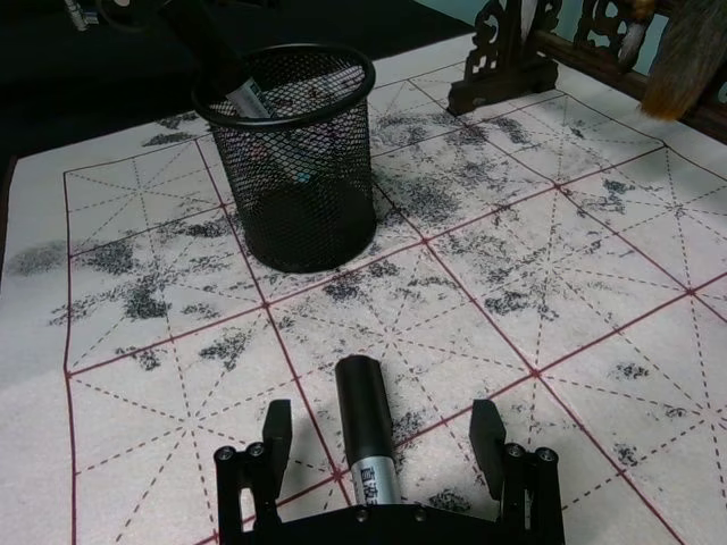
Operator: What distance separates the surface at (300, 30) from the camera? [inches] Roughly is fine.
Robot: 21 inches
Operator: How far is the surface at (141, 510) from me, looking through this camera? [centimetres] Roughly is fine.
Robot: 18 centimetres
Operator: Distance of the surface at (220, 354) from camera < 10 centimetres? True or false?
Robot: false
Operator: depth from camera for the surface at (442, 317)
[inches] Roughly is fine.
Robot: 9 inches
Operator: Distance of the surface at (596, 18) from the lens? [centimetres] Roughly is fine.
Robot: 28 centimetres
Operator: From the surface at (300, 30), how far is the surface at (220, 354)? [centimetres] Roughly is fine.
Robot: 45 centimetres
